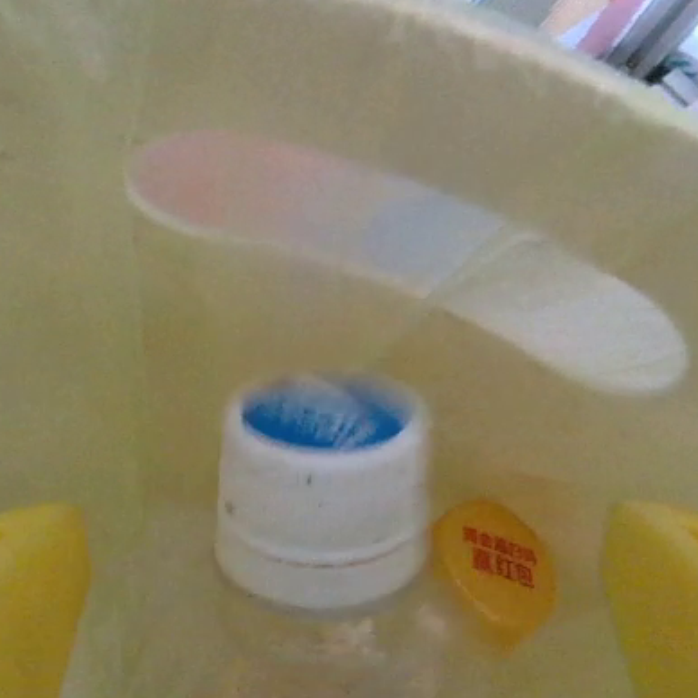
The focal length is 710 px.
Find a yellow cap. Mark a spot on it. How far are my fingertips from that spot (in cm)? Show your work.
Where the fingertips would meet: pixel (342, 539), depth ≈ 9.3 cm
Yellow cap: pixel (501, 571), depth ≈ 15.1 cm
Forward = object depth - fingertip depth = 15.1 - 9.3 = 5.8 cm
Right of the fingertips ≈ 3.4 cm
Down from the fingertips ≈ 2.9 cm
Straight-line distance = √(forward² + right² + down²) = √(5.8² + 3.4² + 2.9²) = 7.3 cm
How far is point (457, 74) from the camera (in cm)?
7.7
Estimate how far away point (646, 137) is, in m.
0.076
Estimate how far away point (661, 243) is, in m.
0.085
